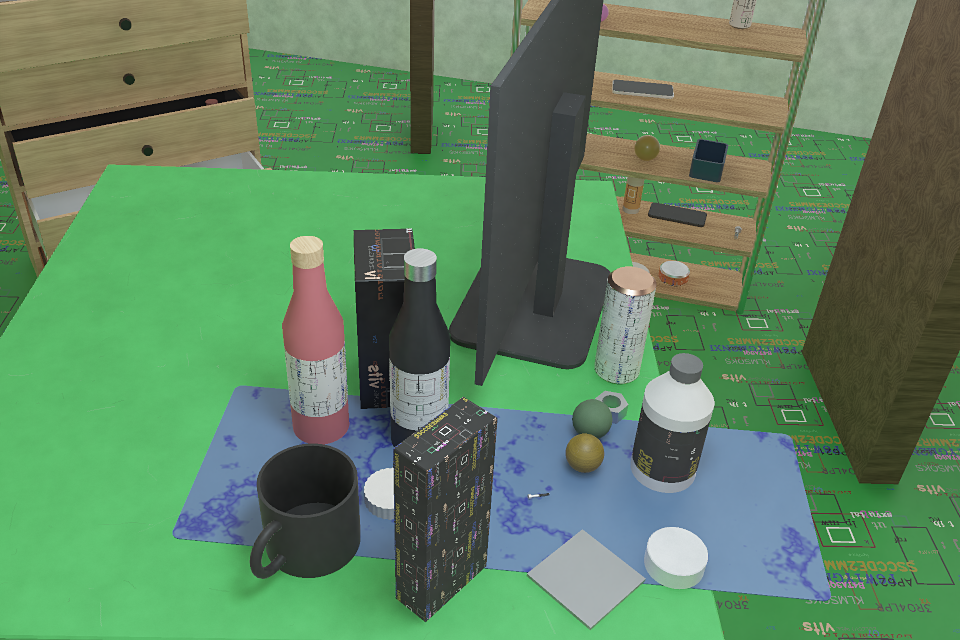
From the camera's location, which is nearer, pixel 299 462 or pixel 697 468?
pixel 299 462

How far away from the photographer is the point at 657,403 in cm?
90.9

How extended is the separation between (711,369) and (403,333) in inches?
65.50

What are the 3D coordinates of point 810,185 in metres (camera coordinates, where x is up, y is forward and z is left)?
(0.457, 3.209, -1.122)

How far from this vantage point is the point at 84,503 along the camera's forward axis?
0.918 meters

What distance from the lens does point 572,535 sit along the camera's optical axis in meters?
0.911

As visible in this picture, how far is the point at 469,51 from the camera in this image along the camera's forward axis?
12.143 feet

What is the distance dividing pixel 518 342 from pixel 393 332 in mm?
254

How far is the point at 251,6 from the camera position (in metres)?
3.817

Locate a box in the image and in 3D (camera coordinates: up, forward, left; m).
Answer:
[378,306], at (0.014, 0.954, 0.102)

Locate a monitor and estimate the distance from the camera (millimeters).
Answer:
[536,202], 1038 millimeters

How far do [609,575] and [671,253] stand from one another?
206.5 centimetres

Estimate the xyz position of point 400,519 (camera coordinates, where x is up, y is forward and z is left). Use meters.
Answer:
(-0.163, 0.773, 0.065)

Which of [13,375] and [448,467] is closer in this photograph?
[448,467]

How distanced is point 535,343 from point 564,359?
0.141ft

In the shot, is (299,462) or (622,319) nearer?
(299,462)

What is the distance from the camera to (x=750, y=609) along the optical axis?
72.69 inches

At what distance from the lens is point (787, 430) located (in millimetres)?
2251

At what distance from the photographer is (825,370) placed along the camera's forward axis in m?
2.324
